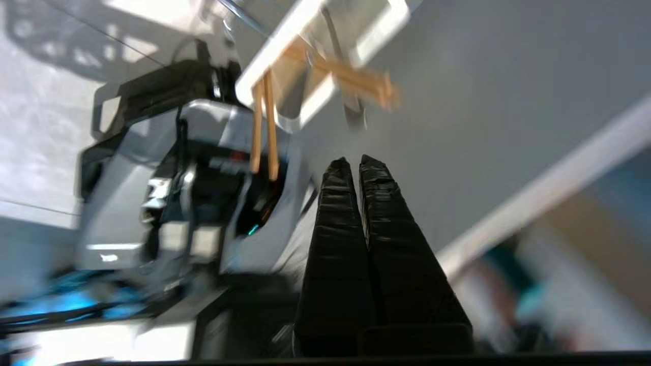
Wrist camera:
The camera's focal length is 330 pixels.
Depth of the white utensil caddy from the viewer? Use a full sentence.
Answer:
Seen from the camera, the white utensil caddy lies at a depth of 34.6 centimeters.
